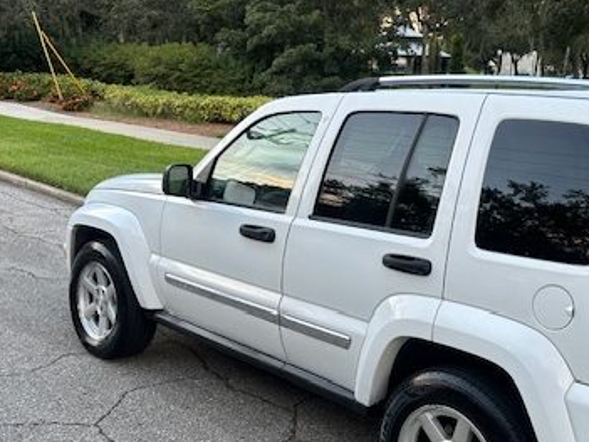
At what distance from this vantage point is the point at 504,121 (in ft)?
9.46

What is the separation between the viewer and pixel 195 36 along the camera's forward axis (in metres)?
28.8

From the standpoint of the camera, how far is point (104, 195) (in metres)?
4.98

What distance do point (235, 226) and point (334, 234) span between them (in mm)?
705

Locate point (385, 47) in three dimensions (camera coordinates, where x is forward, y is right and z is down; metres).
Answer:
(24.84, 2.86, -5.42)

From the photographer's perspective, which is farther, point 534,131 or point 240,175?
point 240,175

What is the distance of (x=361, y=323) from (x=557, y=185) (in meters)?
1.02

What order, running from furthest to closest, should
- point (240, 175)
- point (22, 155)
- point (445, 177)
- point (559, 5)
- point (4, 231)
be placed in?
point (559, 5)
point (22, 155)
point (4, 231)
point (240, 175)
point (445, 177)

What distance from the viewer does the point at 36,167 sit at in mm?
11943

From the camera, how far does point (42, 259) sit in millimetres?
7460

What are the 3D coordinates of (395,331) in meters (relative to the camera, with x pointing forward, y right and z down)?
(3.04, 0.39, 0.43)

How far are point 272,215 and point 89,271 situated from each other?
1.73 meters

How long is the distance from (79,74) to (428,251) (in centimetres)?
2711

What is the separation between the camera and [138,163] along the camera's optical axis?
1226cm

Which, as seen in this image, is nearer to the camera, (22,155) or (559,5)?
(22,155)

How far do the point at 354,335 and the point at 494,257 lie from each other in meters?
0.76

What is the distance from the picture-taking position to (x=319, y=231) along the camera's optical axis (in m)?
3.46

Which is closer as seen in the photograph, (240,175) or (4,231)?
(240,175)

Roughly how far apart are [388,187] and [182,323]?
5.46 ft

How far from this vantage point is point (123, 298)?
4.67 metres

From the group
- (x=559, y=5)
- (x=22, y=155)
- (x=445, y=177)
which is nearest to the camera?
(x=445, y=177)

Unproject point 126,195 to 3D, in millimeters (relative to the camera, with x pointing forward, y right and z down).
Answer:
(4776, -968, -144)

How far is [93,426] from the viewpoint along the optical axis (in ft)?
13.3
